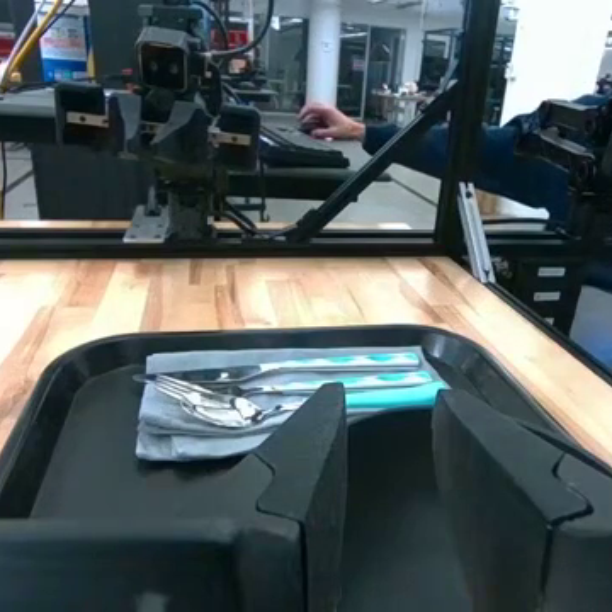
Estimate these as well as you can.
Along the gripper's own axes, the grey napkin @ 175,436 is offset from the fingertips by 119 mm left, 144 mm down and 213 mm forward.
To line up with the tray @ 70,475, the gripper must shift left.
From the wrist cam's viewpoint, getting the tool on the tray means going down.
